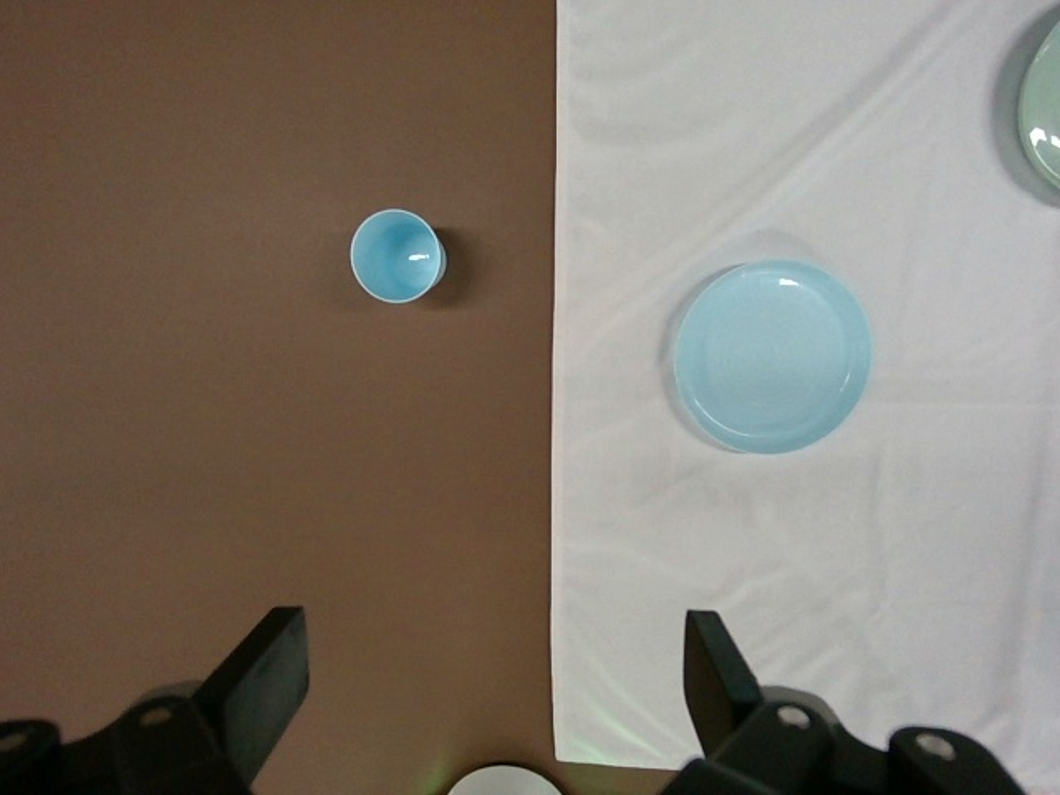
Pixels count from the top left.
> In a list sorted by increasing x-coordinate, would an object exactly at the image centre come after or before the blue plate at [774, 338]?
Before.
> Which of the blue plate at [774, 338] or the blue cup at [395, 249] would need the larger backdrop to be photographed in full?
The blue plate.
> Suppose the blue cup at [395, 249] exactly fills one box and the blue plate at [774, 338] exactly fills another. Which box holds the blue plate at [774, 338], the smaller box or the bigger box?
The bigger box.
